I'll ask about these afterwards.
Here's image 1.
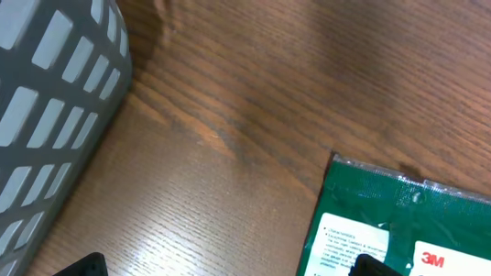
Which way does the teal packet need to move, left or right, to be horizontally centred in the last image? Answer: left
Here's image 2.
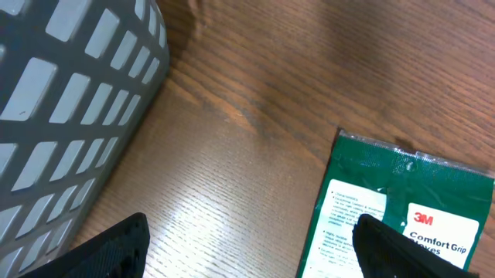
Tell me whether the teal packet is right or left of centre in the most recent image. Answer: right
